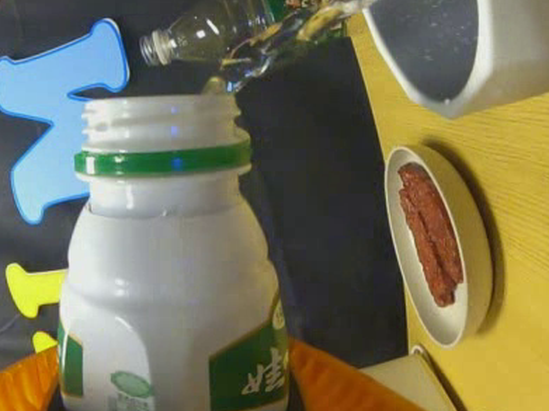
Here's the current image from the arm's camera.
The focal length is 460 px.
Is the spot at [270, 327] nearer to the camera than the small dish near [438, 243], or the other way round?
The spot at [270, 327]
what is distance of the spot at [45, 340] to the camera
Roughly 84.9 cm
Let me know the depth of the spot at [48, 327].
Roughly 84.3 cm
From the camera, how far is the spot at [104, 310]?
Roughly 8.7 cm
